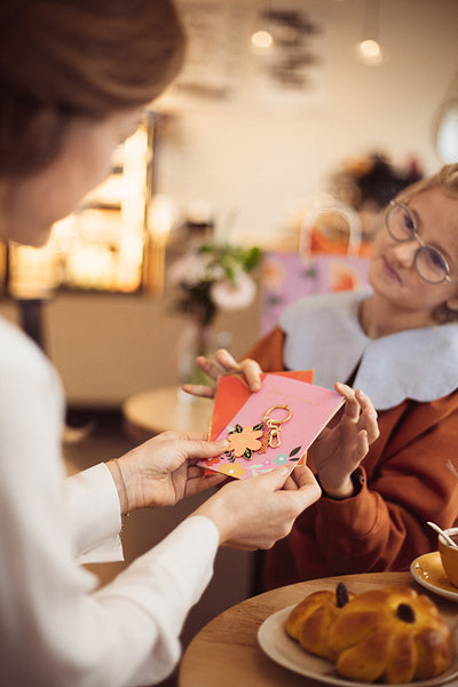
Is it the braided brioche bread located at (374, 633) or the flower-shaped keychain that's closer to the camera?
Looks like the braided brioche bread.
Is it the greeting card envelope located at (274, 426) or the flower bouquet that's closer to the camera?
Looks like the greeting card envelope.
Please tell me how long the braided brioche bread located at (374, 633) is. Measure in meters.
I'd guess 0.15 m.
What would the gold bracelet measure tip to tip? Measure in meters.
It comes to about 0.07 m.
